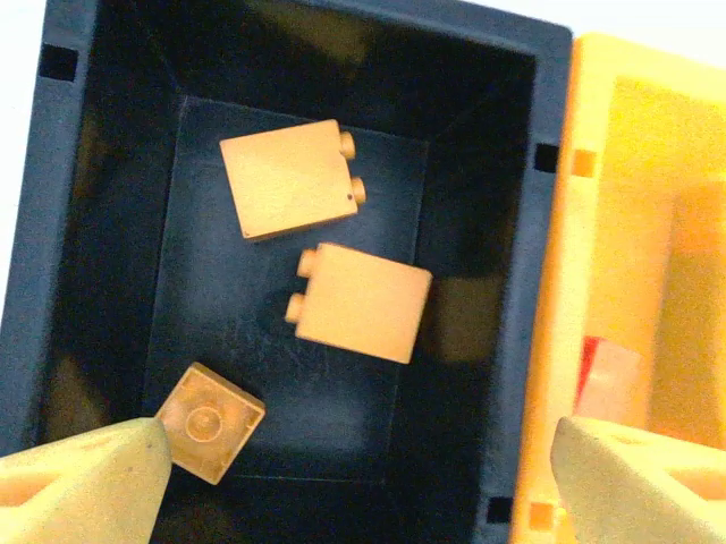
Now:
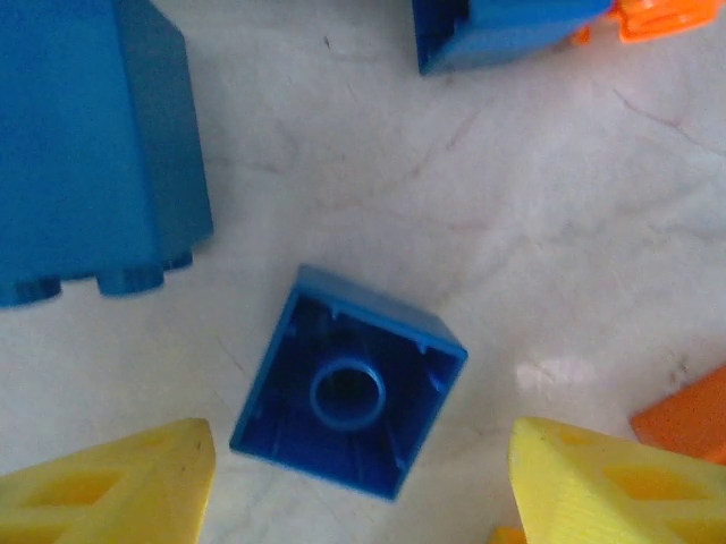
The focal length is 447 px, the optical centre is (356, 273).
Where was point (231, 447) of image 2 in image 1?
moved
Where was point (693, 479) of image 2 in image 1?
on the gripper
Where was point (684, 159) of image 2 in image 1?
out of view
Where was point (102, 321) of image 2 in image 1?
out of view
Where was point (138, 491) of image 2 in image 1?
on the gripper
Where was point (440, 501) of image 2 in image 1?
out of view
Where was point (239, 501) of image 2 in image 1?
out of view
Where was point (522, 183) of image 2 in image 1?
out of view
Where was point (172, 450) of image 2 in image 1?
on the gripper
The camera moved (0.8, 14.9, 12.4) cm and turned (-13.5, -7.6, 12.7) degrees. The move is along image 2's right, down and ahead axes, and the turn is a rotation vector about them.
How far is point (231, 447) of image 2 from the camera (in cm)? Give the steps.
Match in image 1: it moved, so can't triangulate
Depth by eye ≈ 7.5 cm
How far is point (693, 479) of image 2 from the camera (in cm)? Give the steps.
Match in image 1: it moves with the camera, so can't triangulate
Depth by eye ≈ 6.4 cm
